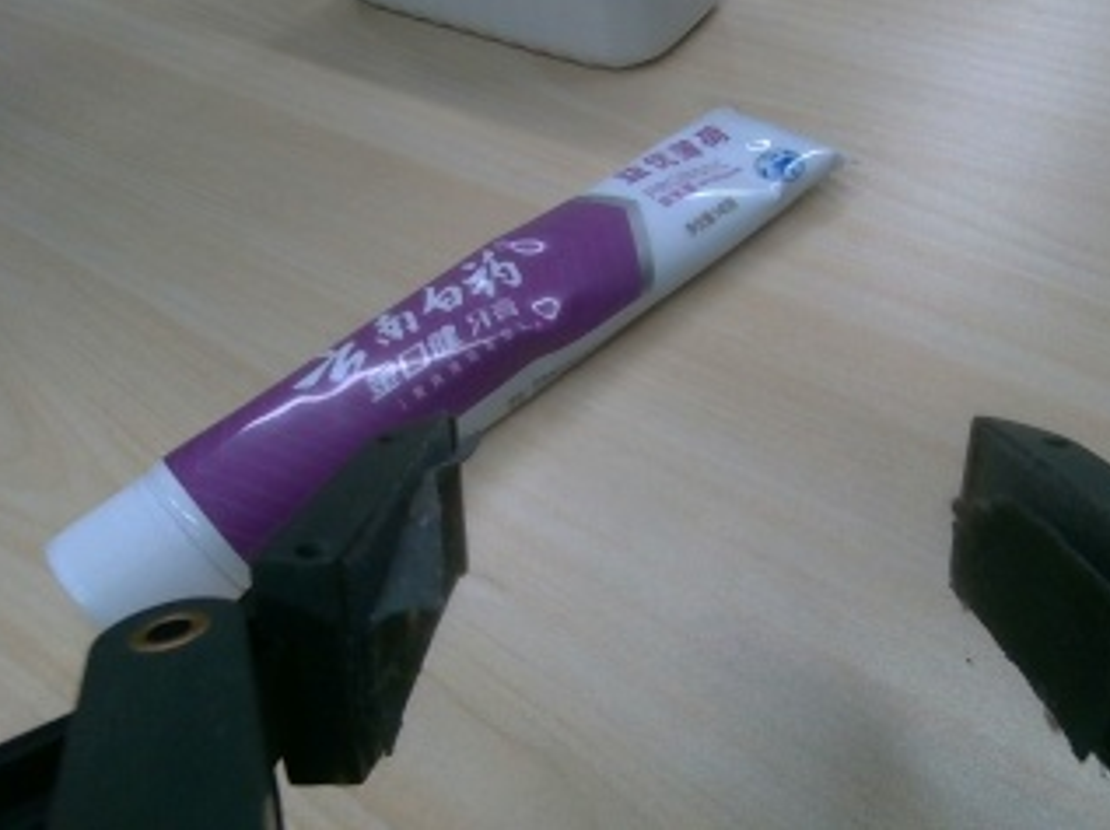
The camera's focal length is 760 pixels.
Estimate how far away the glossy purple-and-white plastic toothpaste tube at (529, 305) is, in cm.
16.7
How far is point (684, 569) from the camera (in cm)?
15.1
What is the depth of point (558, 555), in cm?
15.5
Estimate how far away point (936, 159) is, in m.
0.217
